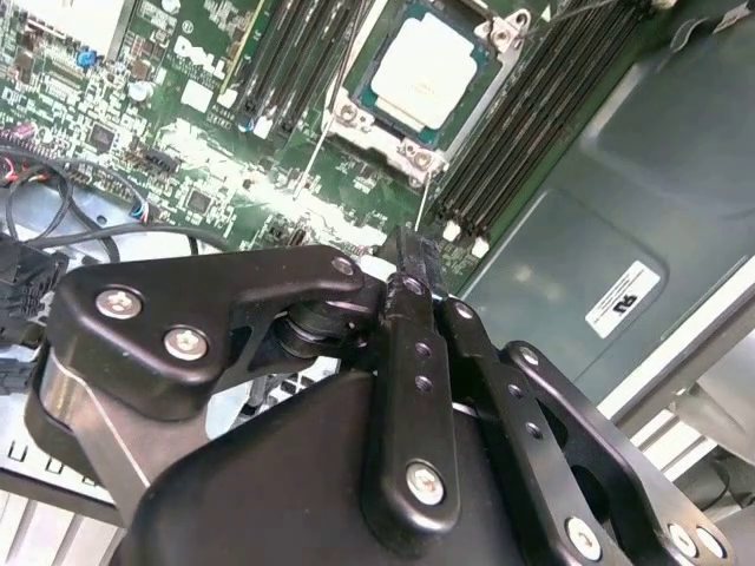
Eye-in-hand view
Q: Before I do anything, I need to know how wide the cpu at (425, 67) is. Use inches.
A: 1.7 inches
